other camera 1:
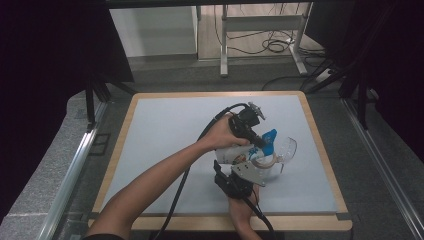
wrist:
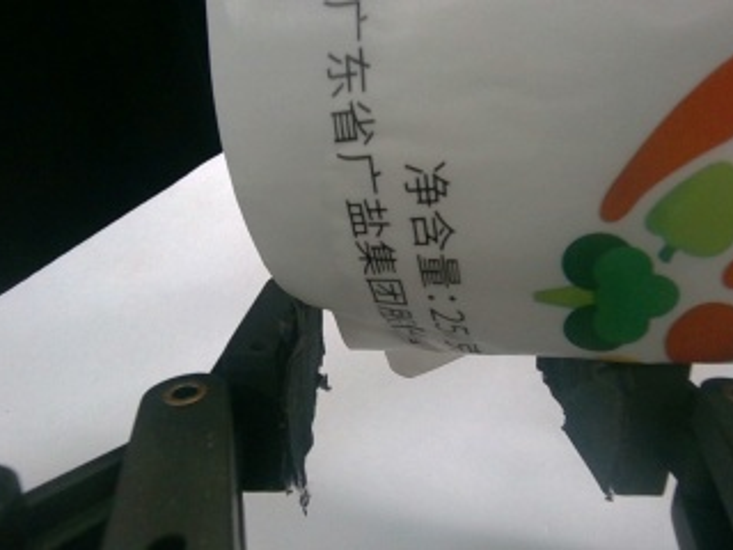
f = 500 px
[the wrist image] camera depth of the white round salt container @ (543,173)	5 centimetres
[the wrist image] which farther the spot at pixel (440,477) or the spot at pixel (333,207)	the spot at pixel (440,477)
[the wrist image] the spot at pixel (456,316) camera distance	7 centimetres
